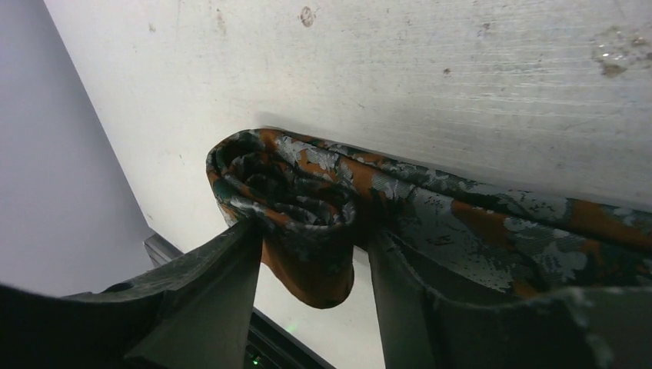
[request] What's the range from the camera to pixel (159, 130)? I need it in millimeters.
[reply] 278 millimetres
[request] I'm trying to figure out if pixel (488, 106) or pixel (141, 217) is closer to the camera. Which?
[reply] Pixel (488, 106)
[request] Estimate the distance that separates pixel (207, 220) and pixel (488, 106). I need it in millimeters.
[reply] 256 millimetres
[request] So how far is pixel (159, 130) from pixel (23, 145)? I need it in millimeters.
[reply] 234 millimetres
